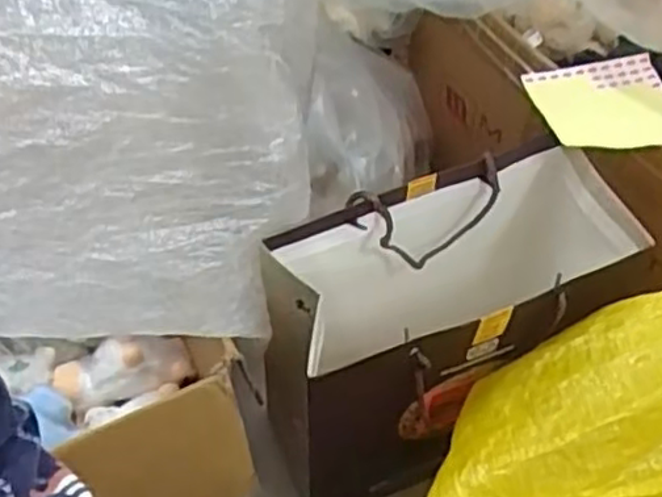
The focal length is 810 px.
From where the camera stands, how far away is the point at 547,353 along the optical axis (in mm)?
581

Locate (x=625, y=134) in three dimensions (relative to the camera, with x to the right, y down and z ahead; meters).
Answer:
(0.252, -0.097, 0.688)

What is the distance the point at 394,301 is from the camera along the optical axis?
0.725 meters

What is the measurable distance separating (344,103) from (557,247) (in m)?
0.245

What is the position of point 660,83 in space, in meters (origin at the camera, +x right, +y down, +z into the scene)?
(0.287, -0.144, 0.702)

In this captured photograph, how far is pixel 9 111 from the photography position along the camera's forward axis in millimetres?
356

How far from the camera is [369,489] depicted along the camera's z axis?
2.447 ft

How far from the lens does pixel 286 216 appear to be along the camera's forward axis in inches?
22.25

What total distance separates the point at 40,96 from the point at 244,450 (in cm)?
30.8

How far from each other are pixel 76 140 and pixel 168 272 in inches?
4.32

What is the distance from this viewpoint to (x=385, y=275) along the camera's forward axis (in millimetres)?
689

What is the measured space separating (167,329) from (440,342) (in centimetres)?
18.6

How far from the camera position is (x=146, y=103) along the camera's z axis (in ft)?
1.360

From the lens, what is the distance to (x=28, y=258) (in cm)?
39.7

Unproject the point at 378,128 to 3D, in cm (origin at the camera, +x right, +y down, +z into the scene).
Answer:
(4.6, -11.5, 77.2)

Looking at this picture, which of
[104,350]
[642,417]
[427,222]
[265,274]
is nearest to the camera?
[642,417]

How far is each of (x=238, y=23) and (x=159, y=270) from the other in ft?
0.482

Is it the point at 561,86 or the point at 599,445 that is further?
the point at 561,86

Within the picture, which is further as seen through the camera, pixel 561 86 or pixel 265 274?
pixel 561 86

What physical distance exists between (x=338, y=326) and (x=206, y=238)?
25.7cm

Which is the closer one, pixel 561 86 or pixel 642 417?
pixel 642 417

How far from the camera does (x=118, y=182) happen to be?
0.420 m

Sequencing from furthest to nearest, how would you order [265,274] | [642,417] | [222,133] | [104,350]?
1. [104,350]
2. [265,274]
3. [642,417]
4. [222,133]
